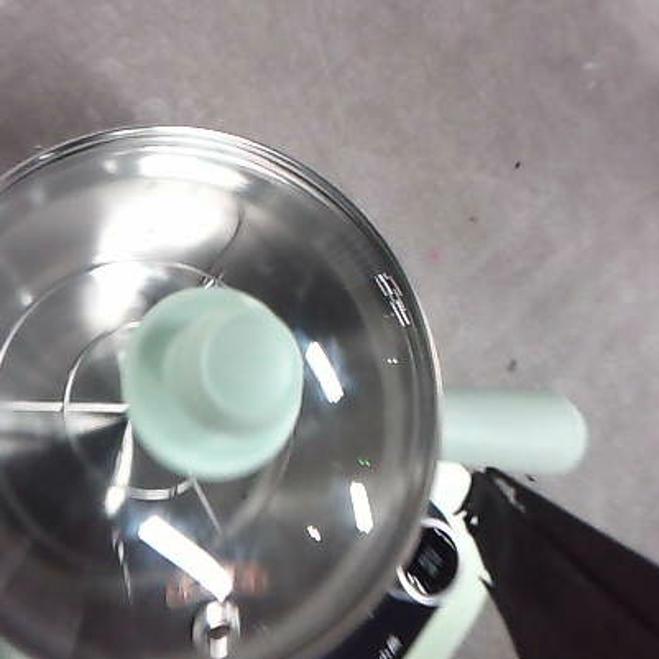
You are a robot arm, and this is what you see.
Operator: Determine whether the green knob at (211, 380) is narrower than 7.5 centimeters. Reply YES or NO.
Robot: YES
